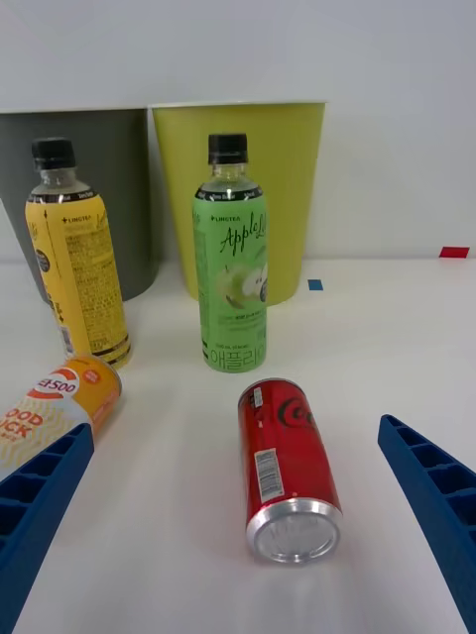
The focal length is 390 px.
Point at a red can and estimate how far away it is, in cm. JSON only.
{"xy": [288, 472], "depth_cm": 20.1}
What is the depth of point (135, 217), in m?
0.478
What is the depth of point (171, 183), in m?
0.448
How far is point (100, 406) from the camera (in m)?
0.290
